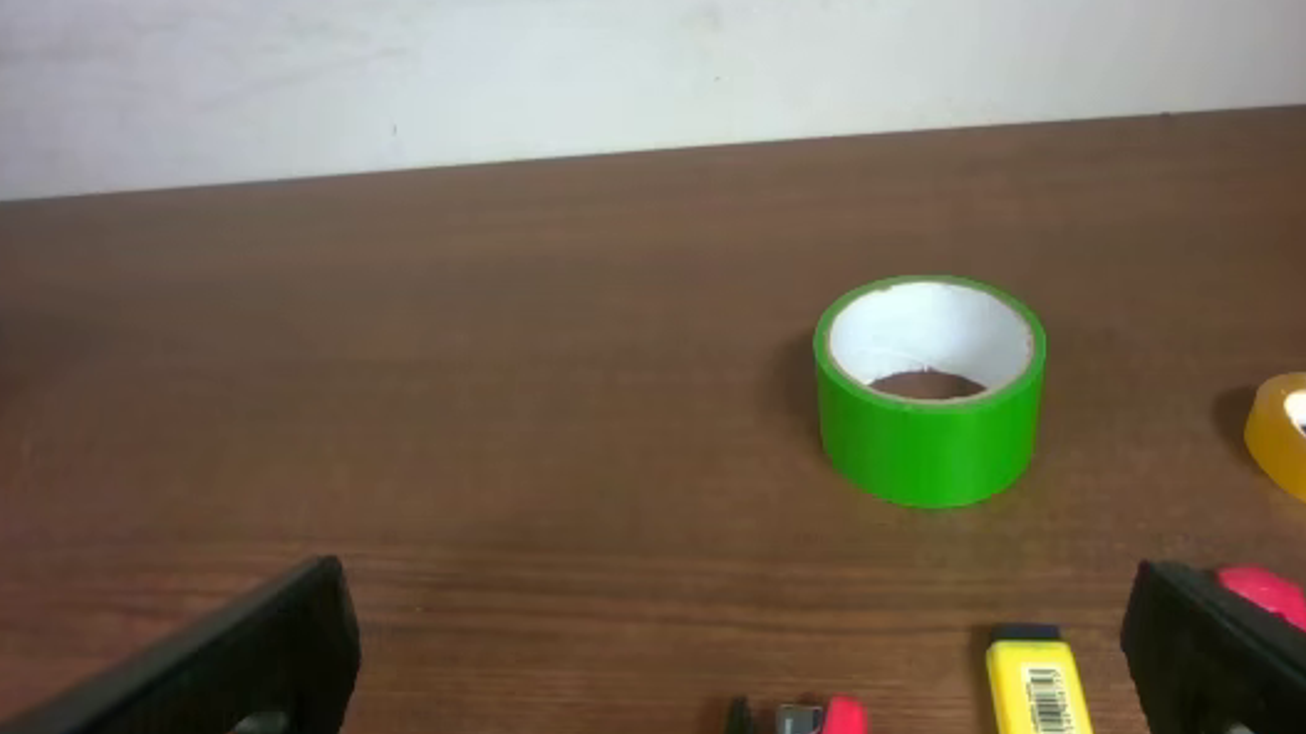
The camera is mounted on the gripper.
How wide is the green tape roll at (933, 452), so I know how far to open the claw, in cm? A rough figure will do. roughly 8cm
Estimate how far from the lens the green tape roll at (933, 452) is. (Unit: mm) roughly 293mm
